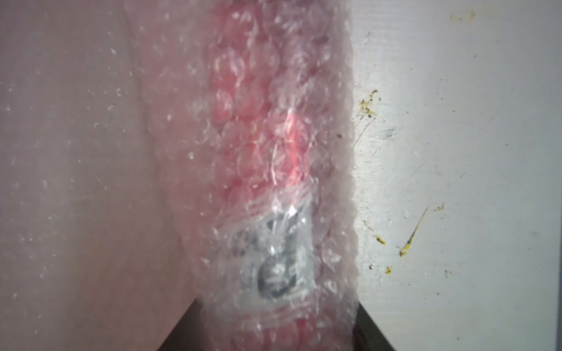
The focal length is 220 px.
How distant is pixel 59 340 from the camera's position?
0.366 ft

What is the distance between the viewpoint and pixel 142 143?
112mm

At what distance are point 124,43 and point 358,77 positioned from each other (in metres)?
0.126

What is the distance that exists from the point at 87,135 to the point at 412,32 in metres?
0.184

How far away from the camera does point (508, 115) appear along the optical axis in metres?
0.128

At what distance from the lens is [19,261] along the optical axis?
109 millimetres

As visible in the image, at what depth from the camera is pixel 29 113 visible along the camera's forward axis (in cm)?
10.8

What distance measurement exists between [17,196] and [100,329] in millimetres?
81

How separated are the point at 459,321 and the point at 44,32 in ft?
0.894

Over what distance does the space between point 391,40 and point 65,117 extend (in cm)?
18.0

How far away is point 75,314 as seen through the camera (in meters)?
0.112

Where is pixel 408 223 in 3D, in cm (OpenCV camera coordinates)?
(7.1, 2.6, 12.5)

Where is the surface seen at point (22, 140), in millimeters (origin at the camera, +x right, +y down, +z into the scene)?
(-138, -17, 108)

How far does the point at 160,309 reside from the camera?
0.378 feet

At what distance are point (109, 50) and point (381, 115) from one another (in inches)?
5.89

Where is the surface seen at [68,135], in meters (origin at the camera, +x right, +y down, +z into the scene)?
(-0.114, -0.020, 0.110)

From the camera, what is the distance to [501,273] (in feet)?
0.424

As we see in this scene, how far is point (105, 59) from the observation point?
110 millimetres
